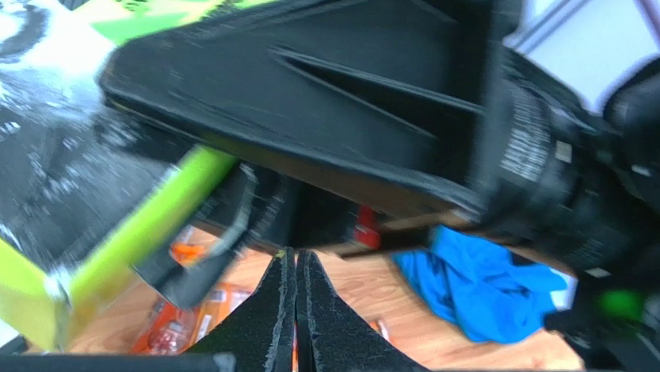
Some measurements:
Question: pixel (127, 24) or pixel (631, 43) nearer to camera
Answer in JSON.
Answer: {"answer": "pixel (127, 24)"}

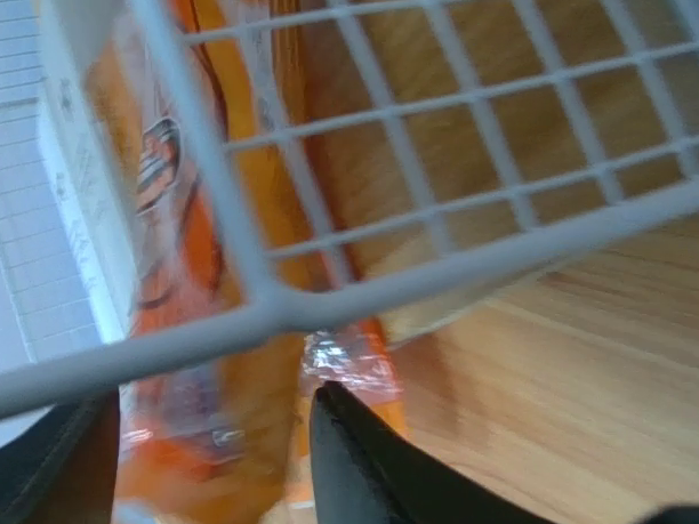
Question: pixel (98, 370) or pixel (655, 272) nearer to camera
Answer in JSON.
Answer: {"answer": "pixel (98, 370)"}

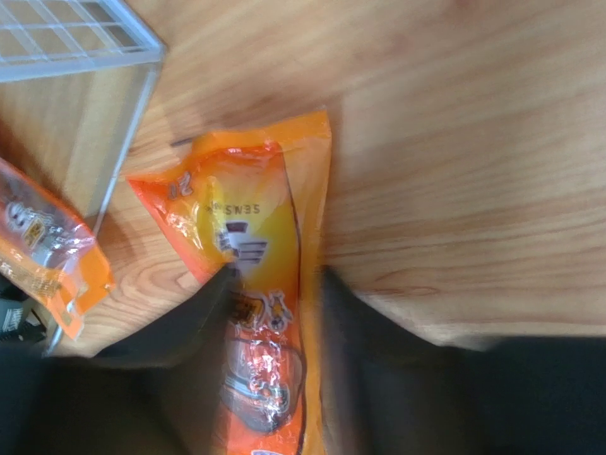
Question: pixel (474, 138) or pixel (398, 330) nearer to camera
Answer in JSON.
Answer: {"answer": "pixel (398, 330)"}

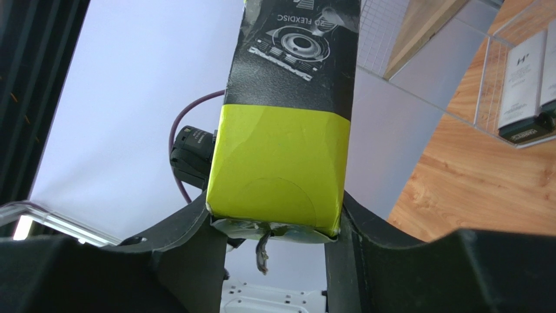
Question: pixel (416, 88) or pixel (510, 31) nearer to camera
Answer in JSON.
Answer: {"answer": "pixel (510, 31)"}

